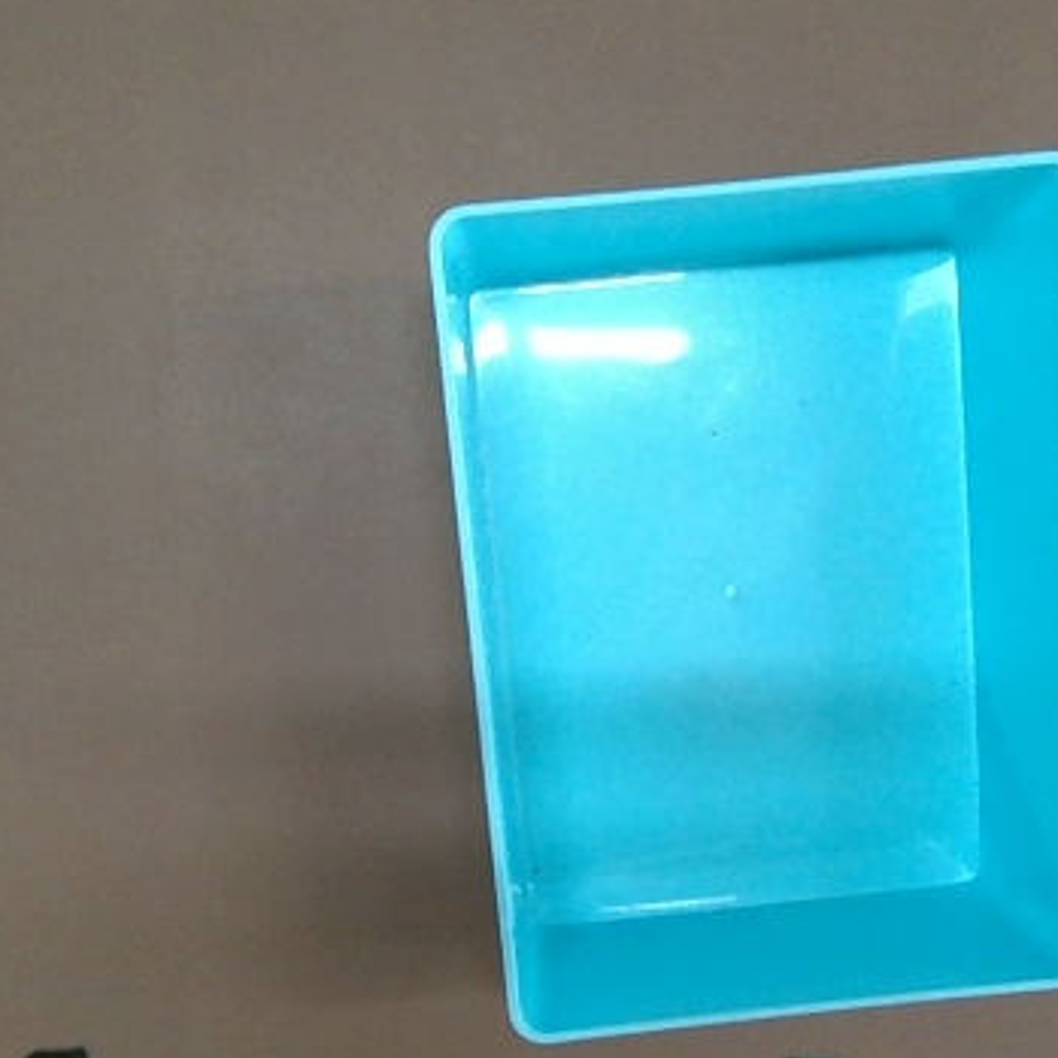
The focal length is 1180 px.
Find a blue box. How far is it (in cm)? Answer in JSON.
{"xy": [777, 422], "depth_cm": 53.1}
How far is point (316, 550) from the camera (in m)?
0.534
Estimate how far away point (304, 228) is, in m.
0.517
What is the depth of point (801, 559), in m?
0.539
